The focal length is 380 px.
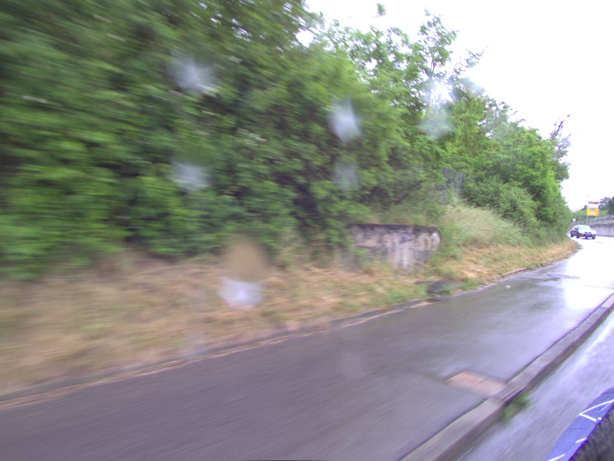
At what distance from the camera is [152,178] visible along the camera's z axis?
4351 millimetres

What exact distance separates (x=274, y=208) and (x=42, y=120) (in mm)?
3316

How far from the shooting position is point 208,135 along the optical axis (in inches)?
202

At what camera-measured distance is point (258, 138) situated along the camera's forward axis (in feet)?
18.3

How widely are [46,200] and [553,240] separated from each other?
22.1 metres

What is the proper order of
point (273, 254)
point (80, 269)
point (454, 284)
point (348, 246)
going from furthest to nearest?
point (454, 284), point (348, 246), point (273, 254), point (80, 269)

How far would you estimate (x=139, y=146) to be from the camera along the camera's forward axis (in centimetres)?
441

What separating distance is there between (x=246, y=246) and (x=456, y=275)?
558 centimetres

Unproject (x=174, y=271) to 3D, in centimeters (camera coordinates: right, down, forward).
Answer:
(-166, 50, 467)

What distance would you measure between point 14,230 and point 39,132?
3.00 ft

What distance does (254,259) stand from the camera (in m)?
5.67

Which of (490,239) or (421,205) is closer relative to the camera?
(421,205)

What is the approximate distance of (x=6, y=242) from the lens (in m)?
3.49

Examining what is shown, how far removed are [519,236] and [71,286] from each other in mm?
15269

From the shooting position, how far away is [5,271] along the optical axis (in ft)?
11.2

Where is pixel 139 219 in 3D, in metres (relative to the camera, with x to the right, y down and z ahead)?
(-2.03, -0.12, 4.51)

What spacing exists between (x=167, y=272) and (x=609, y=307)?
750 cm

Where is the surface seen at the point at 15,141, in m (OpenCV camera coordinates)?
(-3.25, -0.95, 4.06)

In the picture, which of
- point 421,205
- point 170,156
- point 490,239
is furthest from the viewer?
point 490,239

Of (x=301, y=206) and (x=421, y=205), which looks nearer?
(x=301, y=206)

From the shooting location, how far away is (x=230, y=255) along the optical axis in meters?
5.31

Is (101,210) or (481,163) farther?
(481,163)

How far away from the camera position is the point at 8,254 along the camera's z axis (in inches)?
139
